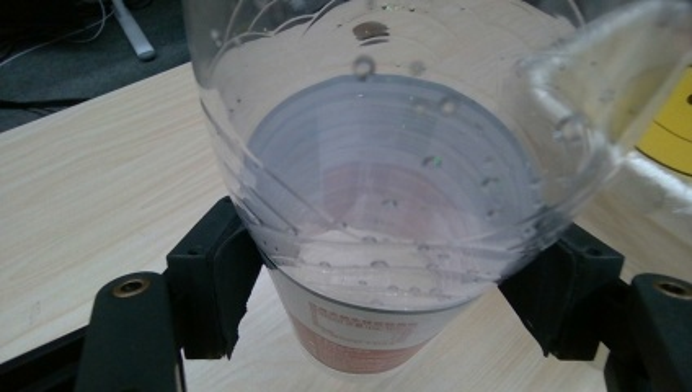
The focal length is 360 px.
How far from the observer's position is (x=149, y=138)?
0.35 metres

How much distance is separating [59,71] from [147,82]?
140.5 centimetres

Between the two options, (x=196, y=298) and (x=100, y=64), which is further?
(x=100, y=64)

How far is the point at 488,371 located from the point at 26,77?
73.26 inches

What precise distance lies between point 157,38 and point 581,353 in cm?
187.5

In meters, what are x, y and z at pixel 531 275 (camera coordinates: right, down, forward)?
(0.043, 0.018, 0.082)

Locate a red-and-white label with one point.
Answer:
[368, 327]

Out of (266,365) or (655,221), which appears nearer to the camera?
(655,221)

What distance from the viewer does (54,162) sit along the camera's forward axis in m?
0.33

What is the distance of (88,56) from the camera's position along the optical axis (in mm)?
1464

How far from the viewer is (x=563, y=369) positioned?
23.2cm

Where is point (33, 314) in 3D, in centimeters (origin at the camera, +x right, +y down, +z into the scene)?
(-22.0, 8.3, 24.7)

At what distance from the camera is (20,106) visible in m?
1.27

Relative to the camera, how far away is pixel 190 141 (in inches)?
13.77

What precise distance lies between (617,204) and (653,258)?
0.03 m

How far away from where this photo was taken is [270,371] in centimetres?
22.8

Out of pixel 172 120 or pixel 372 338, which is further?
pixel 172 120

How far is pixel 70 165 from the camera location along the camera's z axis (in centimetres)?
32.8
